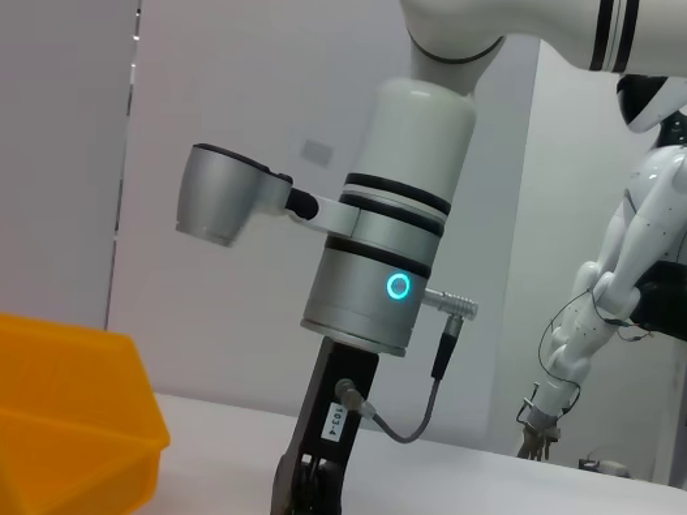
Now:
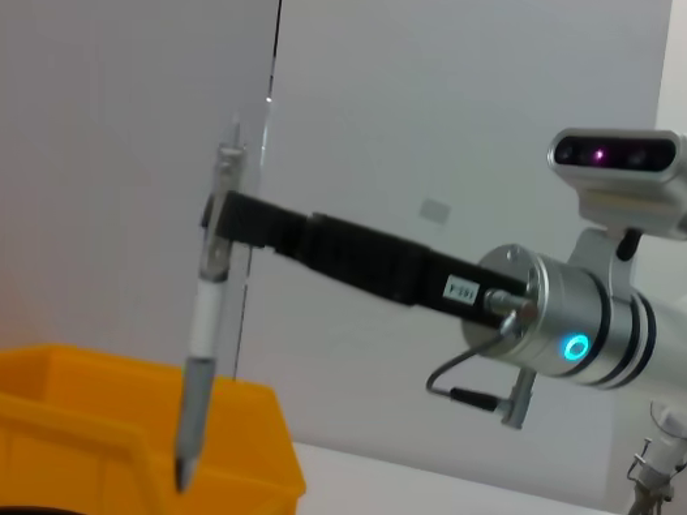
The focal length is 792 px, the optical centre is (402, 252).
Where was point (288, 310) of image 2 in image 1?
[162, 259]
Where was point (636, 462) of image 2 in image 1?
[525, 405]
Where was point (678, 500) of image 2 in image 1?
[563, 439]
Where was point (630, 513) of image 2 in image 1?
[519, 453]
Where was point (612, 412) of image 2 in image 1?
[493, 355]
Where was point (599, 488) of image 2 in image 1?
[480, 428]
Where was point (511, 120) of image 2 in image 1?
[394, 59]
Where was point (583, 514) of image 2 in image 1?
[463, 455]
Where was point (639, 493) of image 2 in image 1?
[527, 435]
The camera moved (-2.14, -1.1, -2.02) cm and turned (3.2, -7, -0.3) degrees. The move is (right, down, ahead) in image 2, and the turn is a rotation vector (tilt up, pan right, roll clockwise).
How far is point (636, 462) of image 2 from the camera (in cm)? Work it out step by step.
In image 1: (525, 405)
Lens distortion: small
With the camera's turn undone = (525, 405) rotated by (-3.2, 7, 0.3) degrees = (628, 457)
Shift in x = 628 - 636 = -8 px, too small to triangulate
Depth by eye ≈ 193.8 cm
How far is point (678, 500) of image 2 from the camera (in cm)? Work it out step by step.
In image 1: (563, 439)
Lens distortion: small
With the camera's turn undone = (563, 439) rotated by (-3.2, 7, 0.3) degrees = (669, 495)
Shift in x = 669 - 678 = -9 px, too small to triangulate
Depth by eye ≈ 237.8 cm
